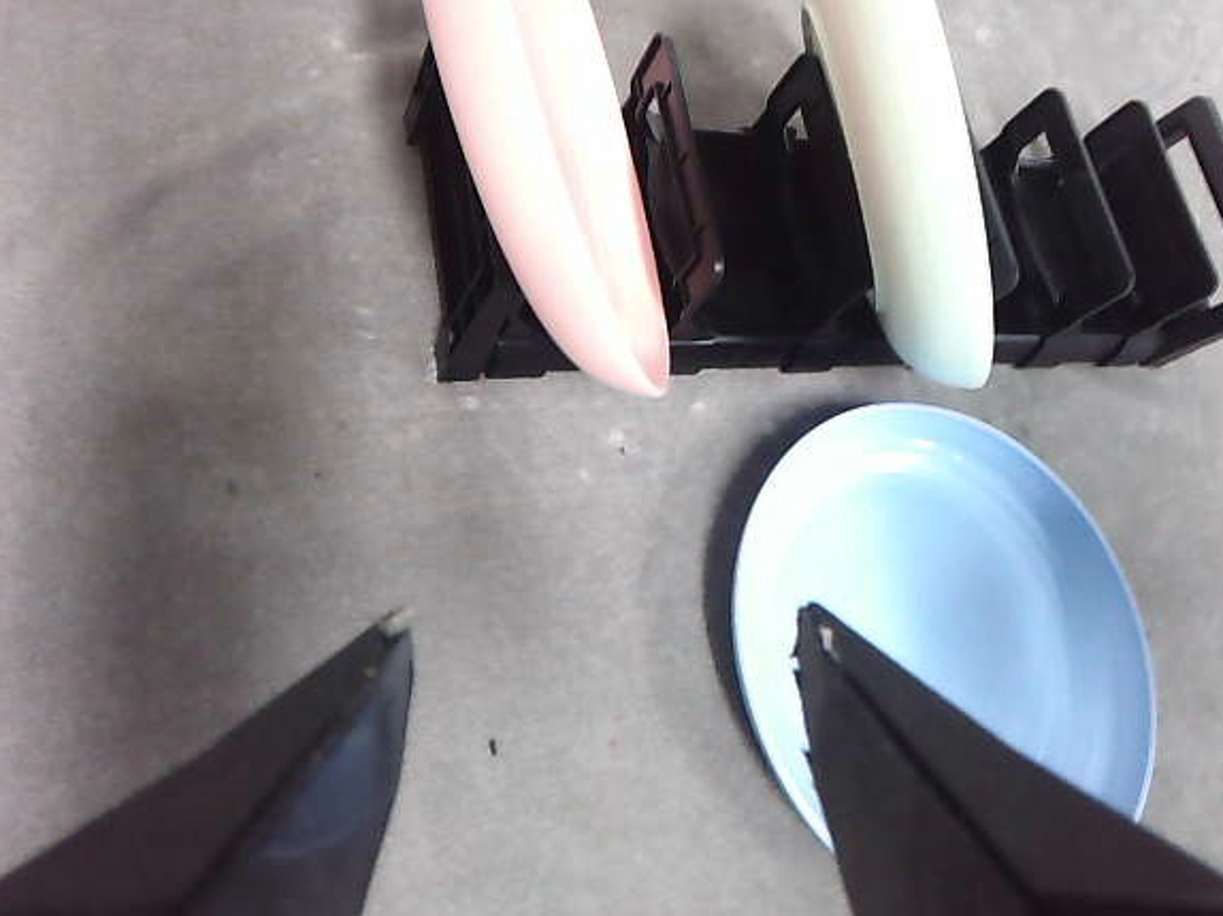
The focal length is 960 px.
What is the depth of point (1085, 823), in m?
0.075
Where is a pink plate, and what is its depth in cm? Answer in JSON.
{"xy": [535, 131], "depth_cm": 24.1}
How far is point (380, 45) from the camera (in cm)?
41.7
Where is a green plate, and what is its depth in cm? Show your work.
Position in the image: (902, 131)
Edge pixels: (849, 153), (969, 124)
Size in the image = √((969 − 849)² + (153 − 124)²) = 123 px
Real size ≈ 3.9 cm
Distance from the camera = focal length × real size ÷ size in the image = 960 × 3.9 ÷ 123 = 30.4 cm
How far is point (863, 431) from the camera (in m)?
0.411
